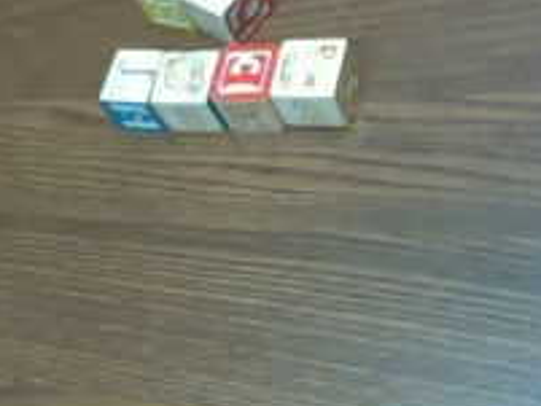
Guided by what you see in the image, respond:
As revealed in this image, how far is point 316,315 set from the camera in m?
0.389

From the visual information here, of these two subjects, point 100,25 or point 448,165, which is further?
point 100,25

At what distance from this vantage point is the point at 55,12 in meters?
0.527

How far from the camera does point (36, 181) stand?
47.2cm

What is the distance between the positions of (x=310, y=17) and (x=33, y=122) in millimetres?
163

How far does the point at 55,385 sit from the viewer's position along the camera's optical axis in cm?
41.2

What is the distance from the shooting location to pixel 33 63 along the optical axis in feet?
1.685

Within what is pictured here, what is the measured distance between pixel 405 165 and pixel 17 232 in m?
0.203

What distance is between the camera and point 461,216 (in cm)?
39.1

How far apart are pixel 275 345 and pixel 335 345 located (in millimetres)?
26

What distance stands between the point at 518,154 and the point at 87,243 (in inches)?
8.06

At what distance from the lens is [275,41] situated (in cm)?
46.3

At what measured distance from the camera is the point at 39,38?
1.710 ft

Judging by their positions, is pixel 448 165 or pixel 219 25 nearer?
pixel 448 165

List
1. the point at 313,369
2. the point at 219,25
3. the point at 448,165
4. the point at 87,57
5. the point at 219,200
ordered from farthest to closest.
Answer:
the point at 87,57 → the point at 219,25 → the point at 219,200 → the point at 448,165 → the point at 313,369

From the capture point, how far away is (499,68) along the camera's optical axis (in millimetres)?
417

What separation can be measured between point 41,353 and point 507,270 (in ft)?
0.711

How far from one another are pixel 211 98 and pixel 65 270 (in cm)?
11.4

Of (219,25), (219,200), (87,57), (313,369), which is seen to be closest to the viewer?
(313,369)

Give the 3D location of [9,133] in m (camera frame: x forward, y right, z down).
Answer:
(0.496, -0.152, -0.042)

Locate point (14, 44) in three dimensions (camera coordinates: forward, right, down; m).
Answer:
(0.526, -0.157, -0.098)

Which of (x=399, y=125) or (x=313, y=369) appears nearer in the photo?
(x=313, y=369)

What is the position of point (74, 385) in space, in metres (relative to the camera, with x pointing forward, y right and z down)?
(0.409, -0.095, 0.088)
